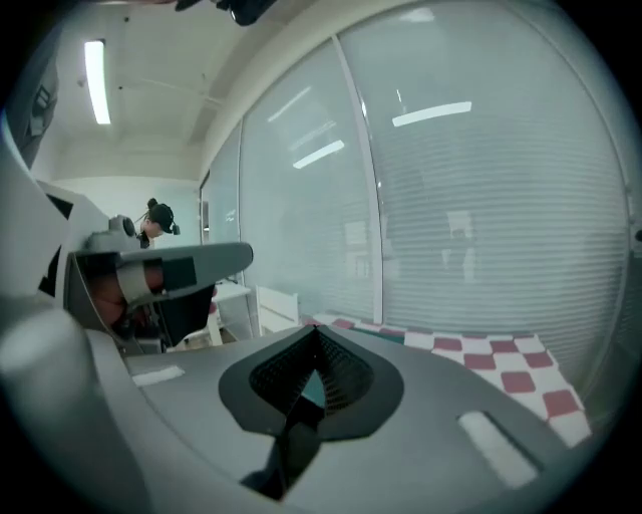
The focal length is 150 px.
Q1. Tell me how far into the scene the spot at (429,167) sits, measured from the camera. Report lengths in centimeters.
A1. ~36.9 cm

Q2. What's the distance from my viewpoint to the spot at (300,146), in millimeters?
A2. ~667 mm

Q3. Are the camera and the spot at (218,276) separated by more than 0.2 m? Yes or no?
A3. No

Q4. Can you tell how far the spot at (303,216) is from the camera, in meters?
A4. ~0.698 m

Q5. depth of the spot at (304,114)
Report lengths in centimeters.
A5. ~62.7 cm

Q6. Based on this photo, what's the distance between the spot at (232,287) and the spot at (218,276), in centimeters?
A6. ~117.8 cm

